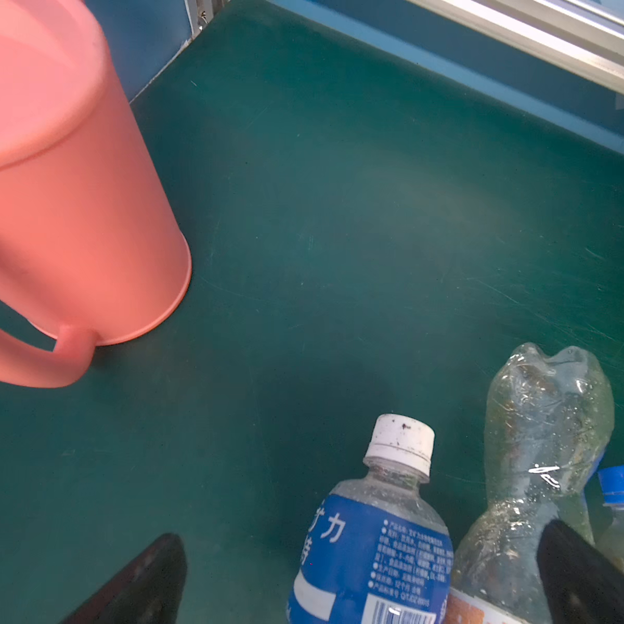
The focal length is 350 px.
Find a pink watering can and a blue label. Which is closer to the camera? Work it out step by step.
Pink watering can: at (14, 187), depth ≈ 10.6 cm
Blue label: at (374, 562), depth ≈ 12.7 cm
Comparison: 10.6 < 12.7
Answer: pink watering can
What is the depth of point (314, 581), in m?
0.130
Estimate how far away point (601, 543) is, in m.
0.190
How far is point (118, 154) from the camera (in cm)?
13.0
